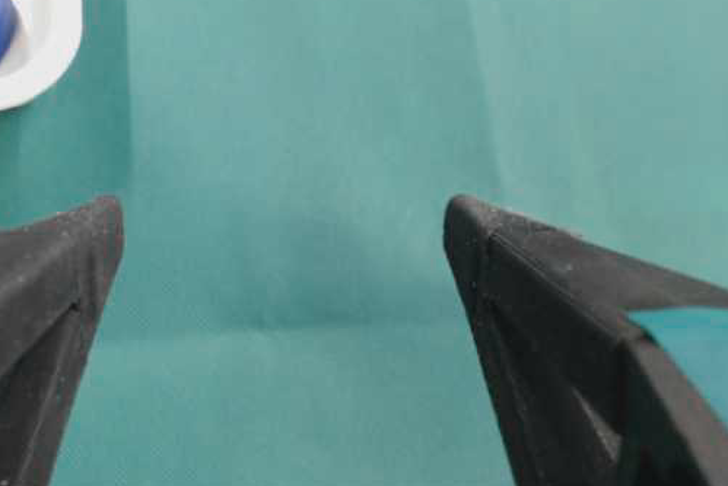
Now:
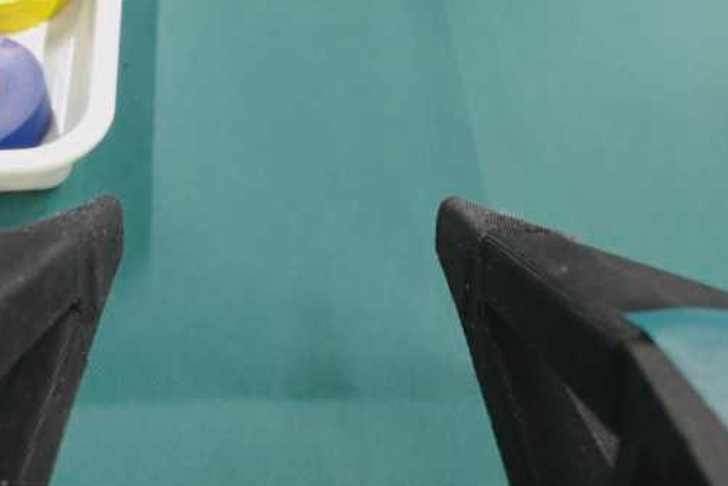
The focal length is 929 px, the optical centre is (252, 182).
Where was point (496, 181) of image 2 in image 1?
[491, 77]
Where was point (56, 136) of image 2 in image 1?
[24, 44]
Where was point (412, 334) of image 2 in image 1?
[402, 256]
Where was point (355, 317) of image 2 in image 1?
[344, 238]
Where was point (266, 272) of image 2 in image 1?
[252, 191]
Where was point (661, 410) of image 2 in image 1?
on the gripper
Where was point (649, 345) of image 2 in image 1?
on the gripper
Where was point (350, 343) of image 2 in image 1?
[340, 268]
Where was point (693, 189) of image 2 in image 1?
[697, 78]
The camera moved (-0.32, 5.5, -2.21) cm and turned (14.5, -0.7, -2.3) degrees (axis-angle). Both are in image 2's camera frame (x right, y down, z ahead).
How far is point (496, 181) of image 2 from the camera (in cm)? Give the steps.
Same point in image 1: (491, 77)
Lens distortion: small
Without the rotation = (491, 77) rotated by (-14.5, 0.7, 2.3) degrees = (504, 323)
Disparity in y = 323 - 181 = 142 px
Pixels from centre = 323 - 182 = 141 px
Depth = (focal length × move down - pixels from centre × move ahead) / disparity = (929 × 5.5 - 141 × (-2.21)) / 142 = (5109.5 - (-311.61)) / 142 = 5421.11 / 142 = 38.2 cm
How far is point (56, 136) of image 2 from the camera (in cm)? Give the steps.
Same point in image 1: (24, 44)
Lens distortion: small
Without the rotation = (24, 44) rotated by (-14.5, 0.7, 2.3) degrees = (38, 272)
Disparity in y = 272 - 136 = 136 px
Pixels from centre = 272 - 182 = 90 px
Depth = (focal length × move down - pixels from centre × move ahead) / disparity = (929 × 5.5 - 90 × (-2.21)) / 136 = (5109.5 - (-198.9)) / 136 = 5308.4 / 136 = 39.0 cm
